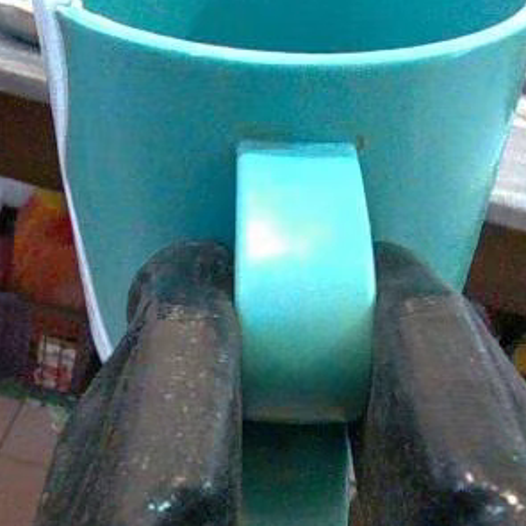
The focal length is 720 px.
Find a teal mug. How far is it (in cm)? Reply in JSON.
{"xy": [284, 84], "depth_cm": 8.0}
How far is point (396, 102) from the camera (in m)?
0.08
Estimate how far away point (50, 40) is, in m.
0.10
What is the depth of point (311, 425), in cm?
8.2
